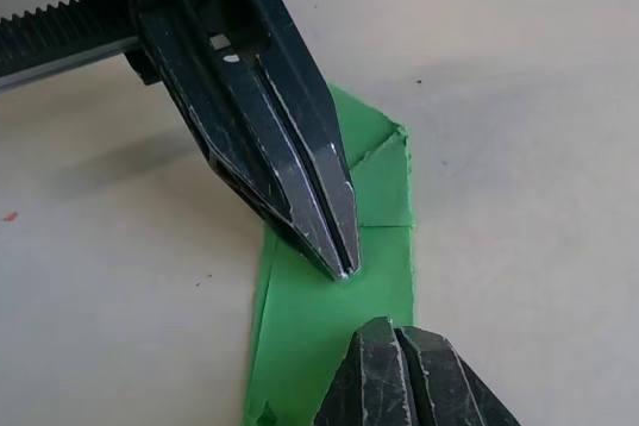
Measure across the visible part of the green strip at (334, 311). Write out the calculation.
True span ≈ 3.9 cm
Endpoints: (254, 303), (413, 320)
Span in pixels = sqrt((413 - 254)^2 + (320 - 303)^2) = 160 px
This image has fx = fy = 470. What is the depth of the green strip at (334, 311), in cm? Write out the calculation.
Distance from the camera = focal length * true span / span in pixels = 470 * 3.9 / 160 = 11.5 cm
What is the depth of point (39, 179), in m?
0.137
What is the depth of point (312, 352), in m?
0.107
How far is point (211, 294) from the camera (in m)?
0.117
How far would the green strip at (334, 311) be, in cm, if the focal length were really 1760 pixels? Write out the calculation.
Distance from the camera = focal length * true span / span in pixels = 1760 * 3.9 / 160 = 42.9 cm
